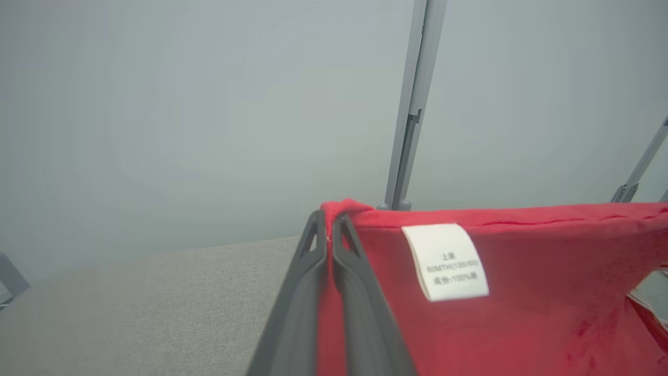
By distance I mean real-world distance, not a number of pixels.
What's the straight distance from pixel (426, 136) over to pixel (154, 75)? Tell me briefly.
Around 62.3 centimetres.
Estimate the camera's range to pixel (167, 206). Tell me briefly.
57.1 centimetres or so.
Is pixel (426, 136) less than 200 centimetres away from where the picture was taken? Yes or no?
Yes
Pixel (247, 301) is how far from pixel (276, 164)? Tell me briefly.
~36.4 centimetres
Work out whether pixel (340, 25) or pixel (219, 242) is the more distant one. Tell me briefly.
Looks like pixel (219, 242).
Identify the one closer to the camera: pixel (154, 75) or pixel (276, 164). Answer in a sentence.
Pixel (154, 75) is closer to the camera.
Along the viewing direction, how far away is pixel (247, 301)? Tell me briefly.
29.9 centimetres from the camera.
